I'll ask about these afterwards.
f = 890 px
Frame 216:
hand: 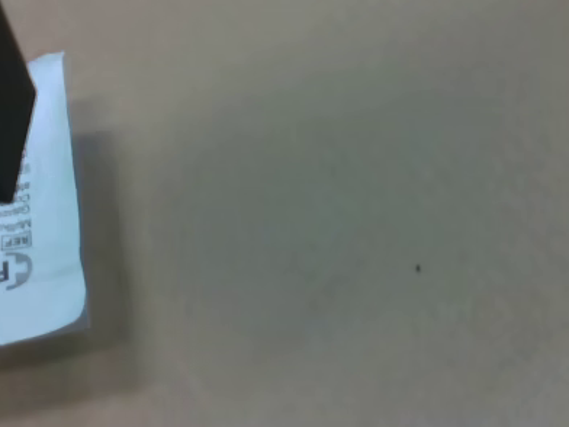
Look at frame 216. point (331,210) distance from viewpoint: 258 millimetres
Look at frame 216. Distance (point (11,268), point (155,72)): 95 millimetres
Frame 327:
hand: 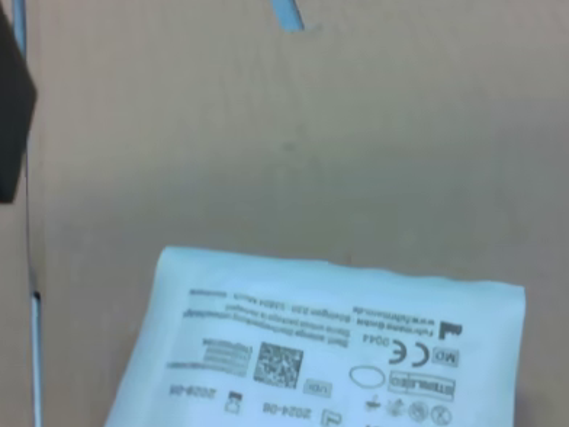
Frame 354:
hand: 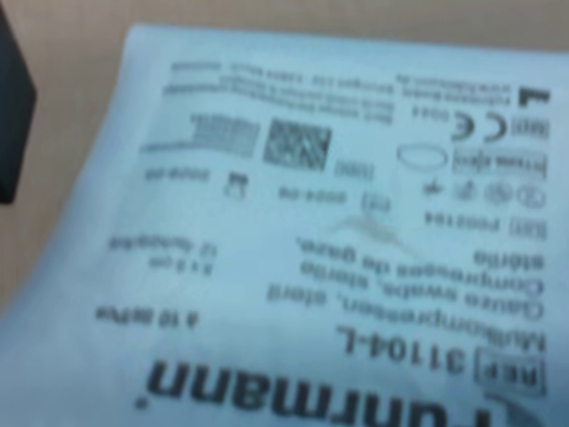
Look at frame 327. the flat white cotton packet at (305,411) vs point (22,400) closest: the flat white cotton packet at (305,411)
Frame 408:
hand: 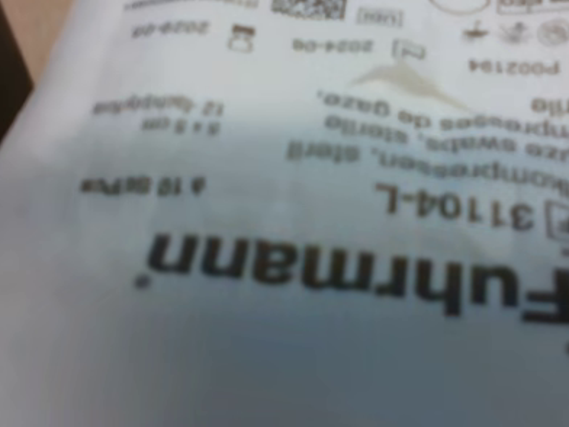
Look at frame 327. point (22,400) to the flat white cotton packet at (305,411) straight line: 66 millimetres
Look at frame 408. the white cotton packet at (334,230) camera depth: 77 millimetres
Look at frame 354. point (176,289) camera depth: 102 millimetres
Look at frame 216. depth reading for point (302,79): 285 millimetres
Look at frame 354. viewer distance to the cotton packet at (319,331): 98 millimetres
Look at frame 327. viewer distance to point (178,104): 257 millimetres
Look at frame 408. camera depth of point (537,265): 74 millimetres
